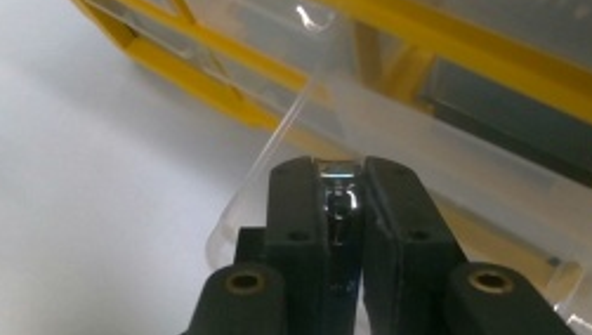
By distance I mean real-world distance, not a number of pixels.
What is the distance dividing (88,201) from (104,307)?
8.8 centimetres

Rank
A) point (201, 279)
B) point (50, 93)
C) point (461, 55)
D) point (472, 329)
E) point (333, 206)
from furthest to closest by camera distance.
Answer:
point (50, 93)
point (201, 279)
point (461, 55)
point (333, 206)
point (472, 329)

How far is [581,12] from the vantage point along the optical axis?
0.130 m

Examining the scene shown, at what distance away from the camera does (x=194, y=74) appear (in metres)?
0.404

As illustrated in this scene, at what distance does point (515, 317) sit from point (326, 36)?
5.73 inches

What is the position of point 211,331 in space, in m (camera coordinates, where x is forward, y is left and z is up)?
(0.061, 0.010, -0.019)

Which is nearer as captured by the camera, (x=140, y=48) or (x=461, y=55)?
(x=461, y=55)

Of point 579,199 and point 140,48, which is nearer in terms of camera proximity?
point 579,199

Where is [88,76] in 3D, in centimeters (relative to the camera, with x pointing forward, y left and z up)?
(45.7, 18.6, 8.1)

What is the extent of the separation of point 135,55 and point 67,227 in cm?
15.1

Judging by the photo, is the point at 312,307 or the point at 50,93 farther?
the point at 50,93

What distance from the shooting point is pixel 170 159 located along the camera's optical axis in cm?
40.9

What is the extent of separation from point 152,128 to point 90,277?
0.415 feet

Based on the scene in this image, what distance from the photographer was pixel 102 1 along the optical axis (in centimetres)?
35.2

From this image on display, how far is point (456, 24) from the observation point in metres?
0.156

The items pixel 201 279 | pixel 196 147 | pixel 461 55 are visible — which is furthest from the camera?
pixel 196 147

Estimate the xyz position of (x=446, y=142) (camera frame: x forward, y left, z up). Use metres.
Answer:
(0.175, -0.052, 0.008)

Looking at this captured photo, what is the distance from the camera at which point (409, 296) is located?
0.077 metres

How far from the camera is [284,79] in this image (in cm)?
27.3

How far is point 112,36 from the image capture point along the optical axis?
1.363 ft

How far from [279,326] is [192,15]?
0.258 m

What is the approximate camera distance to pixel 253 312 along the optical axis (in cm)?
6.4
